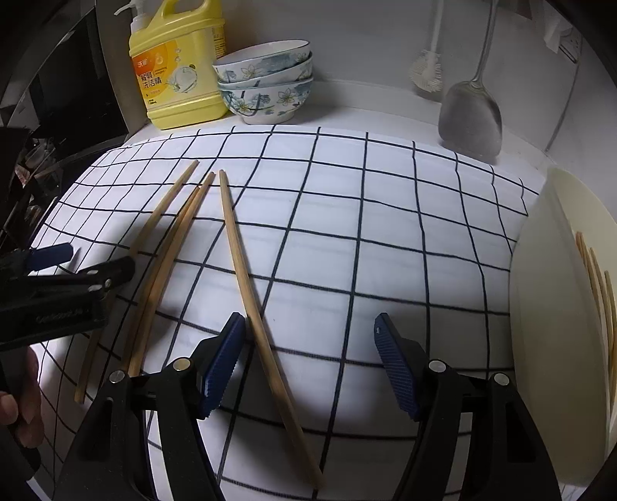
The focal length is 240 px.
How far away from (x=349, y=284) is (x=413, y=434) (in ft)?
0.305

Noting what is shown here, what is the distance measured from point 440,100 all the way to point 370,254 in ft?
0.949

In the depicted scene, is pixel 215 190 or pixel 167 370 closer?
pixel 167 370

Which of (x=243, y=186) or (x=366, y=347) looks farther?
(x=243, y=186)

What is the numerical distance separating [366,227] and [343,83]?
0.822 ft

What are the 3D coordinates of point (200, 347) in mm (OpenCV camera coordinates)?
(-44, 34, 84)

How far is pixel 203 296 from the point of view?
13.0 centimetres

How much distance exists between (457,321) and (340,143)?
177mm

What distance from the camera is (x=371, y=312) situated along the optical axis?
12.6 centimetres

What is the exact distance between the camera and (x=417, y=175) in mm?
186

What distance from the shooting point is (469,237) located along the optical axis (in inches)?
6.13

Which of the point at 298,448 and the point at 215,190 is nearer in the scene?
the point at 298,448

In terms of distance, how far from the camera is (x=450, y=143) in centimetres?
22.8

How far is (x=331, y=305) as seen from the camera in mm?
128

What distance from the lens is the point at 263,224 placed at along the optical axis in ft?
0.523

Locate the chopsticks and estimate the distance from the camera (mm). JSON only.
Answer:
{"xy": [242, 271], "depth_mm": 137}

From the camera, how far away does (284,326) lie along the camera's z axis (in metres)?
0.121

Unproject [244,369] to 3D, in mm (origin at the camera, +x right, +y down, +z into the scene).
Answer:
(-33, 54, 109)
